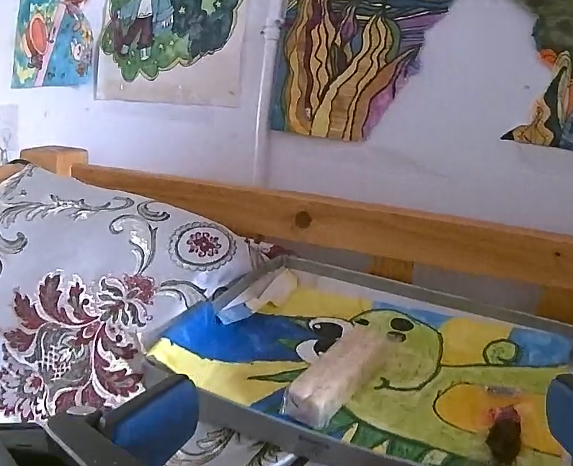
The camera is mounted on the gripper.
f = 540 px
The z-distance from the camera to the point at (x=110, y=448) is 8 centimetres.
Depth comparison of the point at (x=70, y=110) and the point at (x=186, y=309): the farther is the point at (x=70, y=110).
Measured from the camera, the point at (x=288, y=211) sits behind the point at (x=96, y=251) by 9 centimetres.
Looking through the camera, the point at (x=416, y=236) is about 57 centimetres away.
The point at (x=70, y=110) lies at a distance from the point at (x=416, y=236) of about 60 centimetres.
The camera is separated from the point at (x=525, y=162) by 56 centimetres.
